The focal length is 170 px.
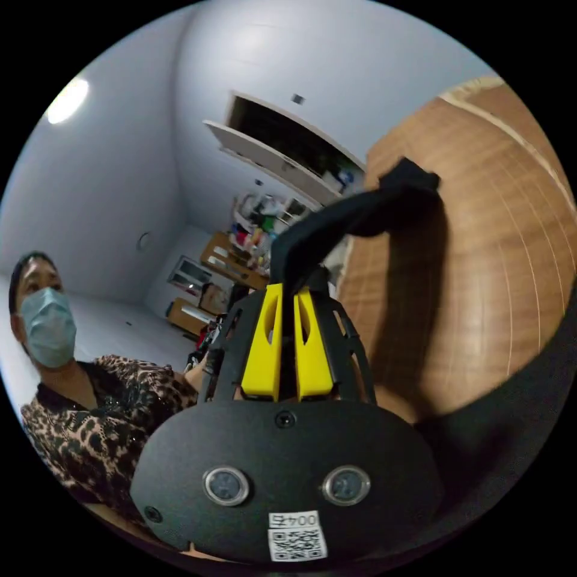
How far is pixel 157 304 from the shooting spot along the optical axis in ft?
12.833

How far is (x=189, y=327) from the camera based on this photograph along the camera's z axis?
12.357ft

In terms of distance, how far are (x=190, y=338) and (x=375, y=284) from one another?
14.093ft

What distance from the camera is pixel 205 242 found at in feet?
15.098

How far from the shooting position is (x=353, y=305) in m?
0.522

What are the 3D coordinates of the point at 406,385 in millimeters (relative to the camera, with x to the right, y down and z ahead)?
(237, 187, 265)

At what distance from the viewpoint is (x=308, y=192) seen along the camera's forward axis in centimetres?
219.7

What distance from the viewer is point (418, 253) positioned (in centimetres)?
36.5

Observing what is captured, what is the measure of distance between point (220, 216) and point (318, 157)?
8.498ft

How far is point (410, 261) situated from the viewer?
15.04 inches

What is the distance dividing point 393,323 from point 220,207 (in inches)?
158.45

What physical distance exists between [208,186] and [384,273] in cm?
373.2

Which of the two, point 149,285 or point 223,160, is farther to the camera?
point 149,285

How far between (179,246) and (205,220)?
1149 millimetres

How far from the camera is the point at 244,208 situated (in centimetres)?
260.9

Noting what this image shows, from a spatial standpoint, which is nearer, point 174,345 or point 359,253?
point 359,253

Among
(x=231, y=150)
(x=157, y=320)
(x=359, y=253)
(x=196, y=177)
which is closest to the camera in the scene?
(x=359, y=253)

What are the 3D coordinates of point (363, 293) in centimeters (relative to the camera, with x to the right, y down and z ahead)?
(23.2, -0.1, 50.4)

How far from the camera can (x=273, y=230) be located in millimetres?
2622

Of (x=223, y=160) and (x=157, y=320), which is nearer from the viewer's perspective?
(x=223, y=160)

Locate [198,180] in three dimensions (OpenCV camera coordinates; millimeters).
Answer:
(-1874, -2333, 2701)

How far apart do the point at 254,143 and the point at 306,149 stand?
1778 millimetres

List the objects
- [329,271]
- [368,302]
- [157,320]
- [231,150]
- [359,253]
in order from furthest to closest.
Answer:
[157,320]
[231,150]
[329,271]
[359,253]
[368,302]
